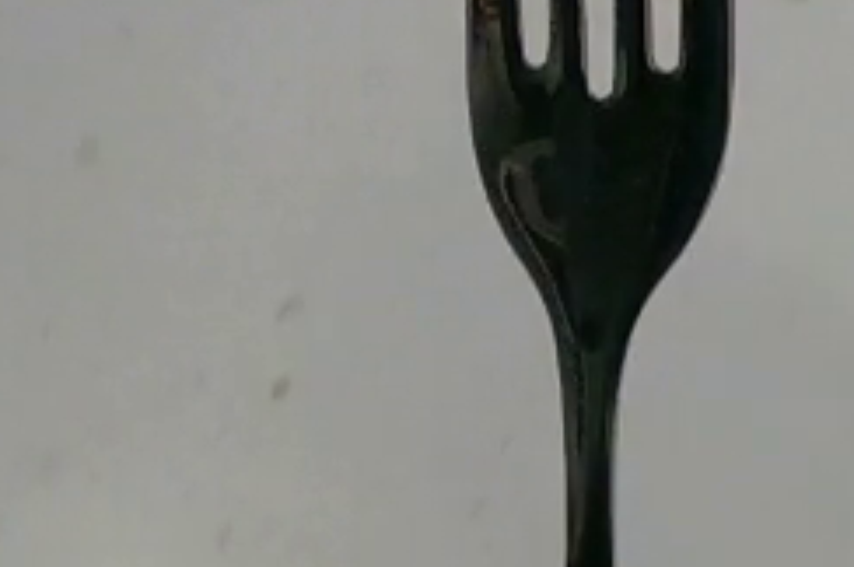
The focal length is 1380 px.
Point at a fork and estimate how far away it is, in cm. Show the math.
Position in the image: (596, 180)
Endpoints: (477, 152), (721, 141)
Size in the image = √((721 − 477)² + (152 − 141)²) = 244 px
Physical size ≈ 2.3 cm
Distance from the camera = focal length × physical size ÷ size in the image = 1380 × 2.3 ÷ 244 = 13.0 cm
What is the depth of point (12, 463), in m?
0.403
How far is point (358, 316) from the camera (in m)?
0.419
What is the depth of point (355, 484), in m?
0.399
